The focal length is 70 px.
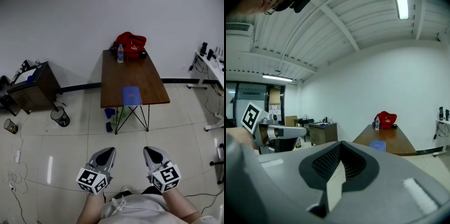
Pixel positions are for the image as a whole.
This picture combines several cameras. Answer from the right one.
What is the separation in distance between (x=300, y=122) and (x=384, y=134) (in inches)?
103.52

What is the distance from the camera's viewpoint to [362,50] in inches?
51.62

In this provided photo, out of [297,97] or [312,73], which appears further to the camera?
[297,97]

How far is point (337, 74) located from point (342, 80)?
0.949 feet

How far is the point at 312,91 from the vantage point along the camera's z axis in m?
2.63

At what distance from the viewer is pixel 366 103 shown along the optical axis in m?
1.39

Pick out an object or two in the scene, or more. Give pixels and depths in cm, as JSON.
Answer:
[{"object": "notebook", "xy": [378, 146], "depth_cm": 49.8}]

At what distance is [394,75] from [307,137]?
3556 mm

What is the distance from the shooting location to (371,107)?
132.9 centimetres

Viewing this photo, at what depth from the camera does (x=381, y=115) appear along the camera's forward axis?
107.4 centimetres

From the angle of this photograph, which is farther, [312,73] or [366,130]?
[312,73]

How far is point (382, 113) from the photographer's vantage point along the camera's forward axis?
1094 millimetres

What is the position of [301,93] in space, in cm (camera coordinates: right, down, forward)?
(-196.2, -95.9, 325.7)

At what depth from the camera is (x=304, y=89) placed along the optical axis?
3.11m

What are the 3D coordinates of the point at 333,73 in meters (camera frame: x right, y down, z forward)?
(-0.173, -1.240, 1.939)

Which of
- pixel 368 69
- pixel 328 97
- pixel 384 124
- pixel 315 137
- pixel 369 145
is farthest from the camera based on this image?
pixel 328 97

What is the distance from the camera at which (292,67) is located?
2.13 meters

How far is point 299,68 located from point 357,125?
121.20 inches
